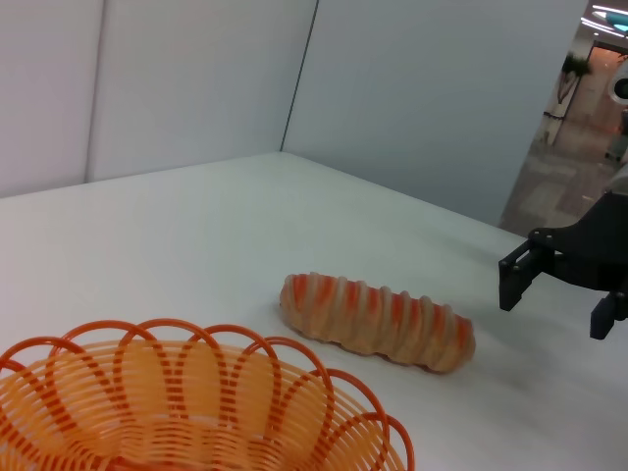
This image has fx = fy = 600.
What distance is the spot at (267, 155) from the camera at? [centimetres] roughly 88.3 cm
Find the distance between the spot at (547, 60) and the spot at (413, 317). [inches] roughly 23.3 in
